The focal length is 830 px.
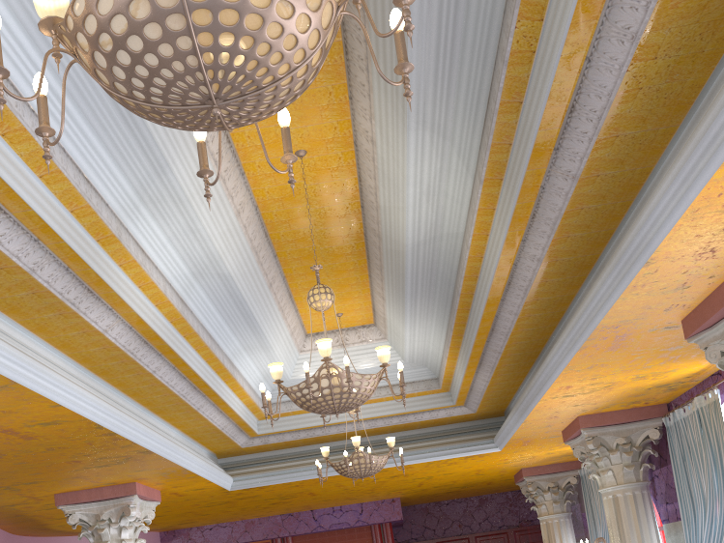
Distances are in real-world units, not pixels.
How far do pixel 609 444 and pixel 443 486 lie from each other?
19.5ft

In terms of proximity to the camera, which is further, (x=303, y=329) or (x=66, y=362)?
(x=303, y=329)

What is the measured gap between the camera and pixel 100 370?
7.28m

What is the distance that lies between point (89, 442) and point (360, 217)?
3.25m

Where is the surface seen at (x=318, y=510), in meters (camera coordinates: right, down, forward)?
(-0.87, 4.77, 16.16)

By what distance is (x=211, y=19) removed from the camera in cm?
209

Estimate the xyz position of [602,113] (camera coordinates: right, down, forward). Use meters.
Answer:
(1.22, -0.77, 4.56)

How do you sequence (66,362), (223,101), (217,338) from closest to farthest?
(223,101) < (66,362) < (217,338)

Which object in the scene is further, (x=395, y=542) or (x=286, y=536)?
(x=395, y=542)

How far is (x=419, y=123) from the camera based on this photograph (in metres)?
5.66

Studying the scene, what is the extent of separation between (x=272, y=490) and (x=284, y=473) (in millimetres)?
848

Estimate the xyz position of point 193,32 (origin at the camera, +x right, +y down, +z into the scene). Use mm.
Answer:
(-392, -537, 2088)

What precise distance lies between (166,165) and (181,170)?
0.20 m

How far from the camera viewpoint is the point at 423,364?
1127cm

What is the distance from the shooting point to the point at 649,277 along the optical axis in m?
5.33

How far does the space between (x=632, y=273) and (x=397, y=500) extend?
1184cm

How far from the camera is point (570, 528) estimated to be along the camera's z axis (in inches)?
559

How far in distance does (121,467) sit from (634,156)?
6.23 m

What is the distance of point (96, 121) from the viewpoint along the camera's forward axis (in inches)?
198

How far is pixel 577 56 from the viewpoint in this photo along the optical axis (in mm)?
4238

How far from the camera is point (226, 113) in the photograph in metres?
2.34

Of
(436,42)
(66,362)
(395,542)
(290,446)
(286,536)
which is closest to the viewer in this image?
(436,42)
